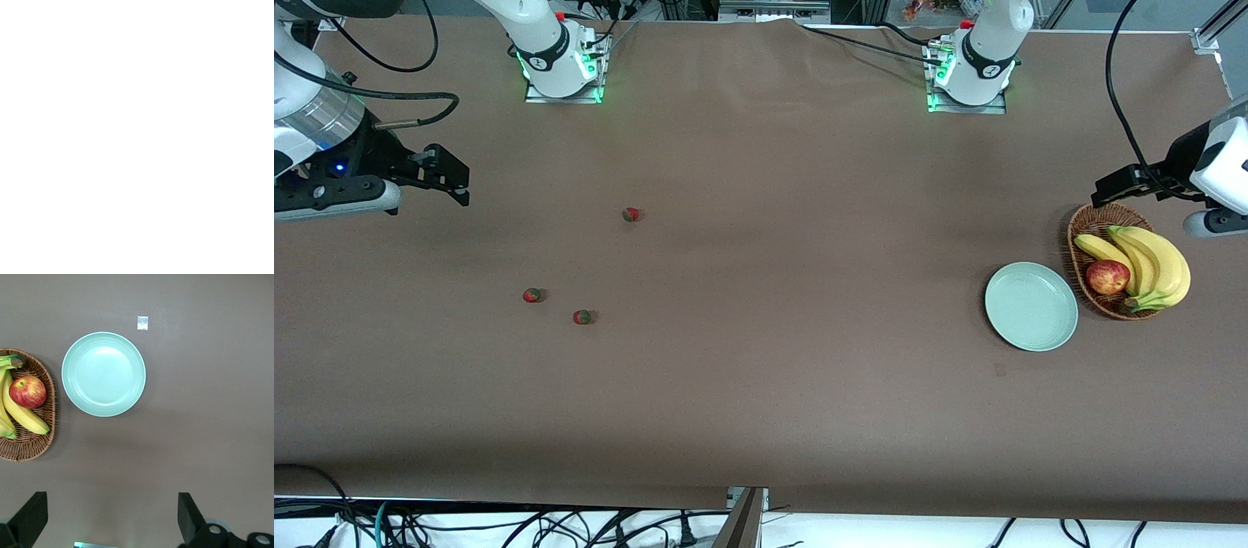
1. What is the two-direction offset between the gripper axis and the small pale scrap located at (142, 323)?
0.04 m to the right; 0.24 m up
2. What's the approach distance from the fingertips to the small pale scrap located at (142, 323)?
0.37 m
